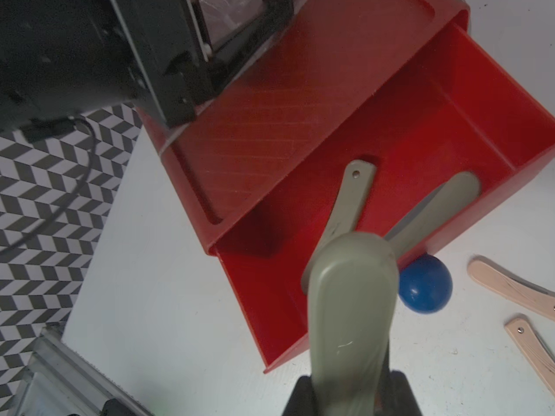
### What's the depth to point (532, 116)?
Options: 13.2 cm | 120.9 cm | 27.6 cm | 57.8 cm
13.2 cm

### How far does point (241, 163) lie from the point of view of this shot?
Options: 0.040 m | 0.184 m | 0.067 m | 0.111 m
0.184 m

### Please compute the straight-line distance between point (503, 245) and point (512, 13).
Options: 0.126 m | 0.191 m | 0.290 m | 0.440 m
0.290 m

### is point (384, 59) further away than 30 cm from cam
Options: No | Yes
No

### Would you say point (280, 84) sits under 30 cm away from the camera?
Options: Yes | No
Yes

